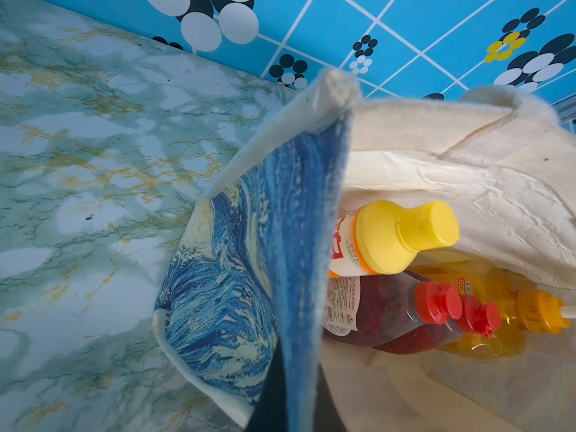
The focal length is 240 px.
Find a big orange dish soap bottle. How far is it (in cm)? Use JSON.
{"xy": [382, 233], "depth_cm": 17.9}
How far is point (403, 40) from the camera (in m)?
0.398
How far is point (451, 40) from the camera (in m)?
0.402
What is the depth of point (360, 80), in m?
0.461
